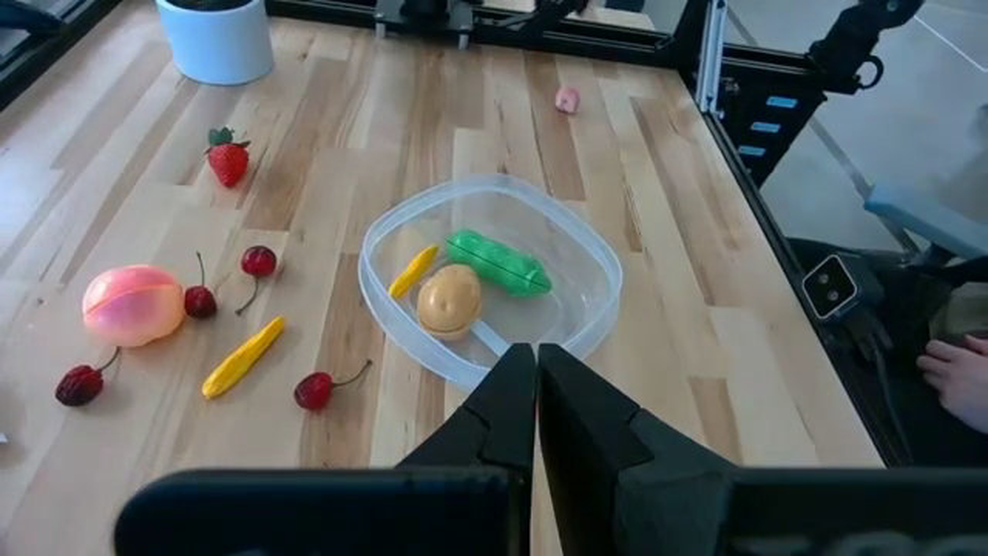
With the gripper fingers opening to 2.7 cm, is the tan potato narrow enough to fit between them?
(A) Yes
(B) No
B
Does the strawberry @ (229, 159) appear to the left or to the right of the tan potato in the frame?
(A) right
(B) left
B
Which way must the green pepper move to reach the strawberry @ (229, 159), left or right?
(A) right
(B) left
B
